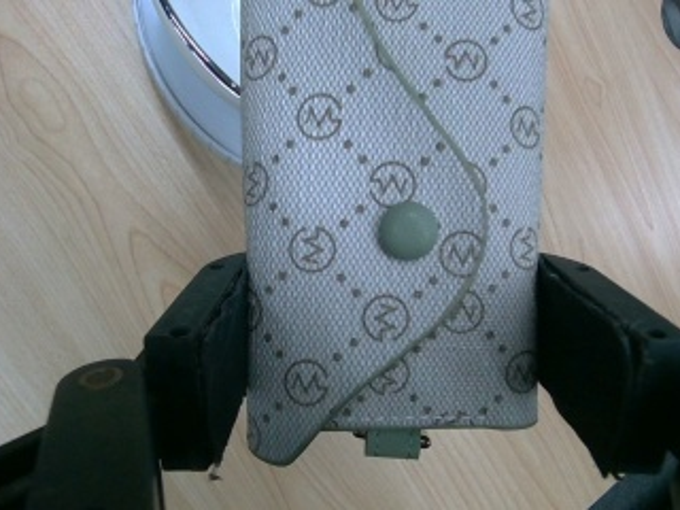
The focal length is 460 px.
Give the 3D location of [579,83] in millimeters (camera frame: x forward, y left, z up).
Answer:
(284, -150, 108)

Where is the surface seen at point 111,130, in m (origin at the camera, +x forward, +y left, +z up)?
(0.213, 0.104, 0.057)

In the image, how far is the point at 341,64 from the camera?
8.0cm

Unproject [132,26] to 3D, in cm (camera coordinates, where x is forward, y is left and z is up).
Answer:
(21.4, 9.5, 10.5)

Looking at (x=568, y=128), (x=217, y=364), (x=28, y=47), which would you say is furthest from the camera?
(x=568, y=128)

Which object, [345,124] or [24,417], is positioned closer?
[345,124]

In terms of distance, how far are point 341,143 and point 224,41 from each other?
0.11m

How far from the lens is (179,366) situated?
65mm

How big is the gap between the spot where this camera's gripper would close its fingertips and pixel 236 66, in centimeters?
10.3

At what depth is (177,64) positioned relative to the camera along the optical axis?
0.21 metres

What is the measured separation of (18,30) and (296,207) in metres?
0.20

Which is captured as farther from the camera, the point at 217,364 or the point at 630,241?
the point at 630,241

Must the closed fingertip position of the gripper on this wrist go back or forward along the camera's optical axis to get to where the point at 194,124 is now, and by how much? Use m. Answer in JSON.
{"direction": "forward", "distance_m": 0.097}

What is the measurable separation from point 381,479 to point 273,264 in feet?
0.71

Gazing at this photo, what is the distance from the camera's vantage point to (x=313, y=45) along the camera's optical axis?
7.9 centimetres

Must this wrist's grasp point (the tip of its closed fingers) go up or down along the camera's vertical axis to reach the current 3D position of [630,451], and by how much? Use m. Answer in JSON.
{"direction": "down", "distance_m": 0.023}

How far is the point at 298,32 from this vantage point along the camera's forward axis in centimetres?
7.9

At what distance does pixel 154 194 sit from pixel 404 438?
178 mm

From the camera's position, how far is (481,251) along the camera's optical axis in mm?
83

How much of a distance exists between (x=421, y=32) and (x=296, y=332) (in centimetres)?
5.7

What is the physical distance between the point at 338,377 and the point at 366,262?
0.071 feet

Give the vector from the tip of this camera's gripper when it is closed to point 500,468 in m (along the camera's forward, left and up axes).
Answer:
(0.167, -0.087, -0.125)

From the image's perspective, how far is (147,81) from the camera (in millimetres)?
216

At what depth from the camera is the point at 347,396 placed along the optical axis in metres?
0.09

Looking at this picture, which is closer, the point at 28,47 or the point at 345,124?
the point at 345,124

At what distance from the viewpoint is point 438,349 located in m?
0.09

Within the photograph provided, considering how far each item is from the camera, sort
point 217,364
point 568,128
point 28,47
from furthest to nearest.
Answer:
point 568,128
point 28,47
point 217,364
